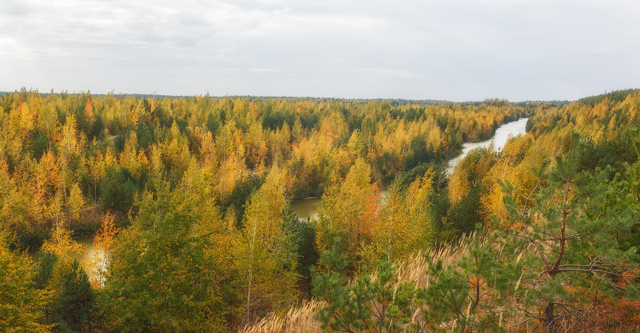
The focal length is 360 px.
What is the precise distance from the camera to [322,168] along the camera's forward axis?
163 ft

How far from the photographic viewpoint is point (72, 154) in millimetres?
43375

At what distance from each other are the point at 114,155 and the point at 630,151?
49.3 metres

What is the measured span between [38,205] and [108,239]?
15.0 metres

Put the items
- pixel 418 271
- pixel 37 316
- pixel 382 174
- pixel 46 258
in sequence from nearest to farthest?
pixel 418 271, pixel 37 316, pixel 46 258, pixel 382 174

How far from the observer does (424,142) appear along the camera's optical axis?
6134 cm

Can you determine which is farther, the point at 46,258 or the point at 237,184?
the point at 237,184

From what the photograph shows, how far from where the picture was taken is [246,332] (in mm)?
6066

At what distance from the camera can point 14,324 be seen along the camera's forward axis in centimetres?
1306

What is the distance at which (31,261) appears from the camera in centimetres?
1997

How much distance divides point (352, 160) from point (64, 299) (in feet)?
141

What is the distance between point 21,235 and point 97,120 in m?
29.8

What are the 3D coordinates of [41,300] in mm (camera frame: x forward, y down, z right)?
(15125, 5627, -11669)

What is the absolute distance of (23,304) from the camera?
46.2 ft

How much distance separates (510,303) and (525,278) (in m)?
0.70

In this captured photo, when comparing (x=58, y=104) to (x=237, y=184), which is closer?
(x=237, y=184)

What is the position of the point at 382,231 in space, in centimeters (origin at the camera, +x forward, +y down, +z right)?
(1812, 326, 315)

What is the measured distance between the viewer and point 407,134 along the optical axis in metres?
62.7

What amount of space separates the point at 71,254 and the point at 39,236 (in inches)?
319

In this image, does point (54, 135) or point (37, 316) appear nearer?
point (37, 316)

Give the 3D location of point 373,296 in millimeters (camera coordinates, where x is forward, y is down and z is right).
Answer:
(4902, 1773, 722)

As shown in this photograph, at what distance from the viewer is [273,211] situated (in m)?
27.3

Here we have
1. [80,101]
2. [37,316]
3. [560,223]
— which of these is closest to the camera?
[560,223]
